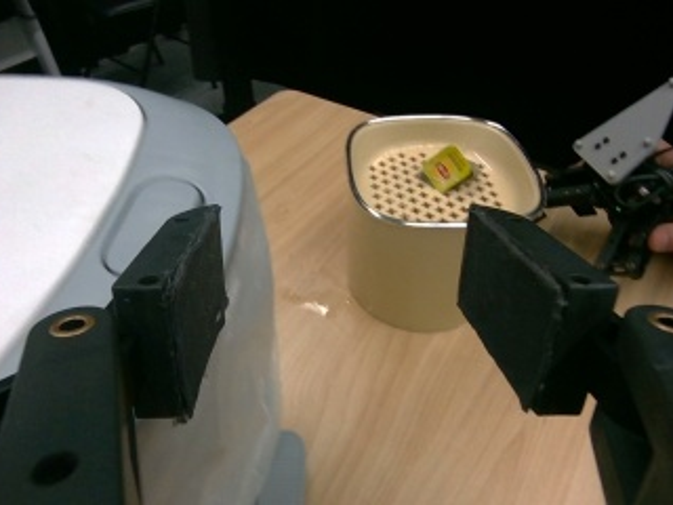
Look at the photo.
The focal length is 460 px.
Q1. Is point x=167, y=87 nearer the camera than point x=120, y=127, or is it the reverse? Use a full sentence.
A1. Between point x=167, y=87 and point x=120, y=127, the one that comes first in depth is point x=120, y=127.

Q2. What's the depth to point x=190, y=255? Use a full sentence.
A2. The distance from the camera to point x=190, y=255 is 3.3 inches.

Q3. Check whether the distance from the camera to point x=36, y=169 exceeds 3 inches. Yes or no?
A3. yes

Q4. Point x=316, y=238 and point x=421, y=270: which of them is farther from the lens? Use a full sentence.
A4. Of the pair point x=316, y=238 and point x=421, y=270, the one farther out is point x=316, y=238.

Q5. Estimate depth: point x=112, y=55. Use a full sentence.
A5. Point x=112, y=55 has a depth from the camera of 83.7 inches.

